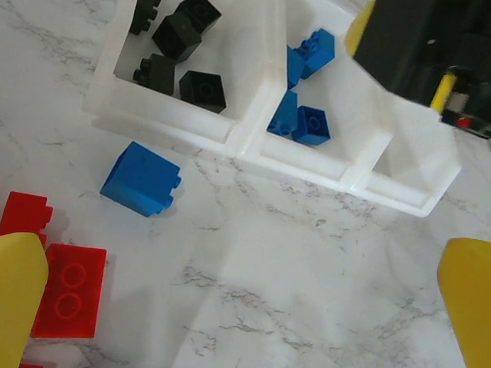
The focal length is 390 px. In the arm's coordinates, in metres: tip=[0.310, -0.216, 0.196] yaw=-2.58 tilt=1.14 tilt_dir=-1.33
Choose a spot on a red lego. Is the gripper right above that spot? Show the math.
Red lego: at (69, 308)
Going straight down, the gripper lands at: (75, 309)
Gap right in the image ~ -0.003 m
Gap up in the image ~ 0.001 m
Image right, in the arm's axes = (cos(yaw), sin(yaw)) = (cos(-2.58), sin(-2.58)) = (-0.846, -0.533)
Image up, in the arm's axes = (-sin(yaw), cos(yaw)) = (0.533, -0.846)
Move = gap right * image right + gap up * image up = -0.003 * (-0.846, -0.533) + 0.001 * (0.533, -0.846) = (0.003, 0.001) m
New position = tip + move = (0.310, -0.216) + (0.003, 0.001) = (0.313, -0.215) m
Distance to move = sqrt(0.003**2 + 0.001**2) = 0.003 m
Lined up (within 0.02 m)? 0.003 < 0.02, so yes
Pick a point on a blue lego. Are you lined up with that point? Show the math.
Blue lego: at (140, 183)
Going straight down, the gripper lands at: (75, 309)
Gap right in the image ~ 0.022 m
Gap up in the image ~ 0.077 m
Image right, in the arm's axes = (cos(yaw), sin(yaw)) = (cos(-2.58), sin(-2.58)) = (-0.846, -0.533)
Image up, in the arm's axes = (-sin(yaw), cos(yaw)) = (0.533, -0.846)
Move = gap right * image right + gap up * image up = 0.022 * (-0.846, -0.533) + 0.077 * (0.533, -0.846) = (0.022, -0.077) m
New position = tip + move = (0.310, -0.216) + (0.022, -0.077) = (0.332, -0.293) m
Distance to move = sqrt(0.022**2 + (-0.077)**2) = 0.080 m
Lined up (within 0.02 m)? 0.080 >= 0.02, so no
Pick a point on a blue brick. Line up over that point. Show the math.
Blue brick: at (317, 48)
Going straight down, the gripper lands at: (75, 309)
Gap right in the image ~ 0.178 m
Gap up in the image ~ 0.257 m
Image right, in the arm's axes = (cos(yaw), sin(yaw)) = (cos(-2.58), sin(-2.58)) = (-0.846, -0.533)
Image up, in the arm's axes = (-sin(yaw), cos(yaw)) = (0.533, -0.846)
Move = gap right * image right + gap up * image up = 0.178 * (-0.846, -0.533) + 0.257 * (0.533, -0.846) = (-0.014, -0.312) m
New position = tip + move = (0.310, -0.216) + (-0.014, -0.312) = (0.296, -0.528) m
Distance to move = sqrt((-0.014)**2 + (-0.312)**2) = 0.312 m
Lined up before the move (within 0.02 m)? 0.312 >= 0.02, so no
